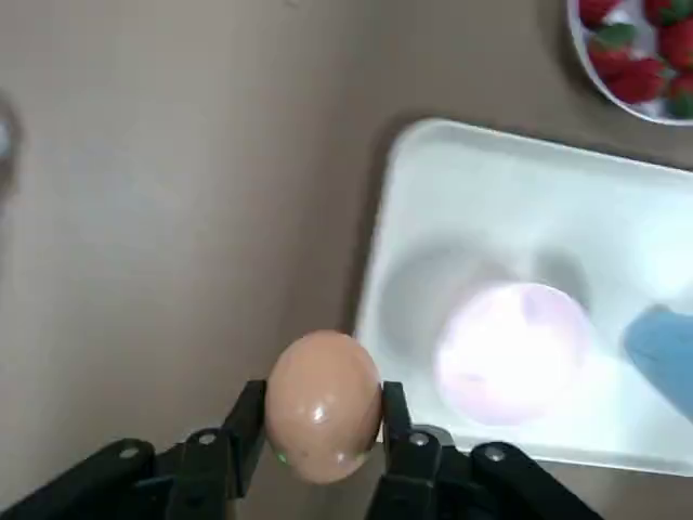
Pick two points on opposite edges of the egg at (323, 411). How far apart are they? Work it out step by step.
True size ~ 5.1 cm
Edge pixels: (323, 330), (323, 483)
Size in pixels = 483 - 330 = 153 px
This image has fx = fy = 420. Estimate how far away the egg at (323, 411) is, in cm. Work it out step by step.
Distance from the camera = focal length * true size / size in pixels = 420 * 5.1 / 153 = 14.0 cm
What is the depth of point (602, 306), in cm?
35.4
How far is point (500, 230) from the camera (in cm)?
33.1
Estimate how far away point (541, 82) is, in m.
0.305
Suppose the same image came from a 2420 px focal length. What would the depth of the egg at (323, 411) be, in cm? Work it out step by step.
Distance from the camera = focal length * true size / size in pixels = 2420 * 5.1 / 153 = 80.7 cm
